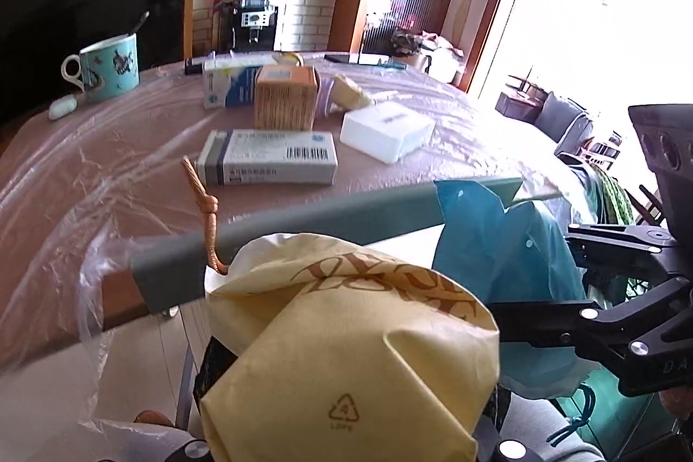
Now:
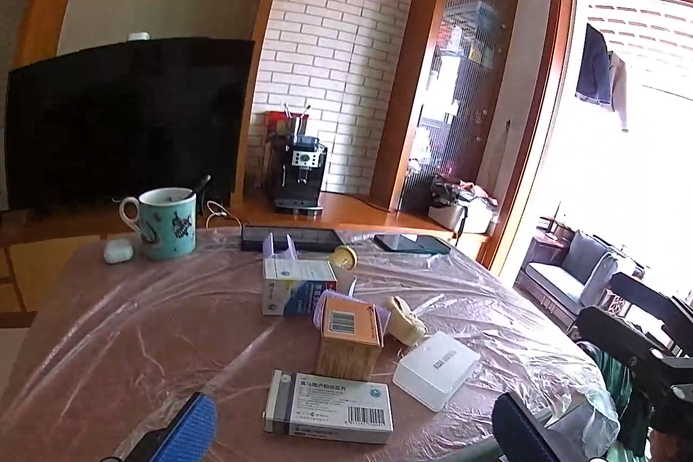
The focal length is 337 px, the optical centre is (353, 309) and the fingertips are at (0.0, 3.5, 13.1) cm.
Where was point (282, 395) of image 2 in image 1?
[216, 147]
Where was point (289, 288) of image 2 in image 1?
[229, 76]
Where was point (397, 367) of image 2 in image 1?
[343, 125]
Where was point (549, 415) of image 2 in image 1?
[517, 185]
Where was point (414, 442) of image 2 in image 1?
[364, 184]
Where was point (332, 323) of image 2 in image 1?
[266, 75]
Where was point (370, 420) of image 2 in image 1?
[311, 156]
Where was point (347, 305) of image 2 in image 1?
[284, 66]
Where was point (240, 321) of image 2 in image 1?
[181, 118]
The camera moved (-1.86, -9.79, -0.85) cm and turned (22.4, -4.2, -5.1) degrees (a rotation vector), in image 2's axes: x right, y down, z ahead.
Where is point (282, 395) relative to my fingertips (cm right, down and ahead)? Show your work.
Match in image 1: (216, 147)
Lens distortion: too large to triangulate
Estimated depth ≈ 24.1 cm
Right of the camera ≈ -5.2 cm
Down from the camera ≈ 6.4 cm
Offset = (right, down, depth) - fingertips = (-5.2, 6.4, 24.1) - (0.0, 3.5, 13.1) = (-5.2, 2.9, 11.0) cm
If I closed now, would that point be between the fingertips? no
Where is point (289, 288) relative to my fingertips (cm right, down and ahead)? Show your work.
Match in image 1: (229, 76)
Lens distortion: too large to triangulate
Estimated depth ≈ 33.9 cm
Right of the camera = (x - centre x) · depth / focal length = (289 - 353) · 33.9 / 337 = -6.4 cm
Down from the camera = (y - centre y) · depth / focal length = (288 - 309) · 33.9 / 337 = -2.1 cm
Offset = (right, down, depth) - fingertips = (-6.4, -2.1, 33.9) - (0.0, 3.5, 13.1) = (-6.4, -5.6, 20.8) cm
If I closed now, would that point be between the fingertips? no
